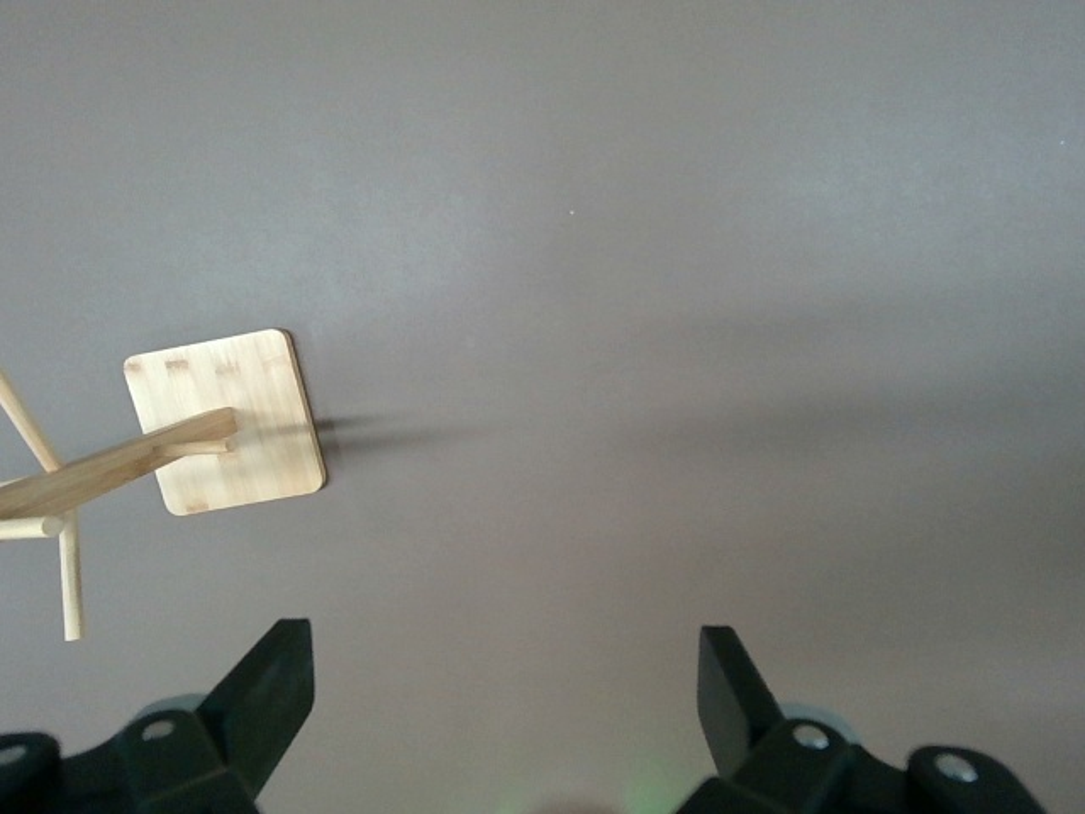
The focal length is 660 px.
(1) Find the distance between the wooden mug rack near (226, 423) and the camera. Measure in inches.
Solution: 23.7 inches from the camera.
